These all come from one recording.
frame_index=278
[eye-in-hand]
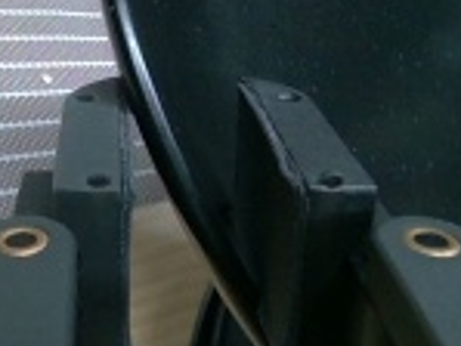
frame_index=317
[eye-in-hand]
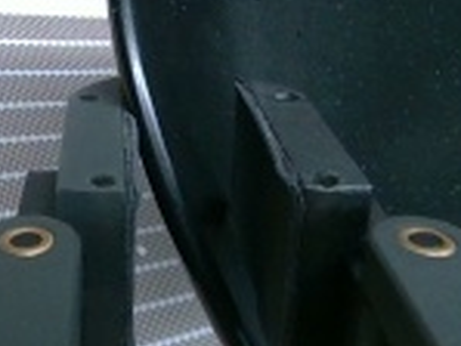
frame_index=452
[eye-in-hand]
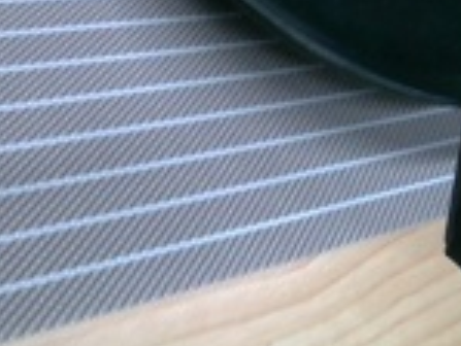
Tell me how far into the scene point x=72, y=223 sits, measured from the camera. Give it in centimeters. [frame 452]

18.2 centimetres.

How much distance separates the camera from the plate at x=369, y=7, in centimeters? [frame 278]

20.8 centimetres.

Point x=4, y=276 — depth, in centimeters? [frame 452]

16.8 centimetres.

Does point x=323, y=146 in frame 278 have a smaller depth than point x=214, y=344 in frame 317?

Yes.

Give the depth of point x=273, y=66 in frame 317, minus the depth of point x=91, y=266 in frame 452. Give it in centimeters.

-2.9 centimetres.

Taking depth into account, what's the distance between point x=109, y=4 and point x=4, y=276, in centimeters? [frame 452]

9.9 centimetres.

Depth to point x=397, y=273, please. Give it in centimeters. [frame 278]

7.1 centimetres.

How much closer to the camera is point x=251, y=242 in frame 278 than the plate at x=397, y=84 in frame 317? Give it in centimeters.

8.8 centimetres.

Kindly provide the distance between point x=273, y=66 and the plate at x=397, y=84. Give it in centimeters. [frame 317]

4.8 centimetres.

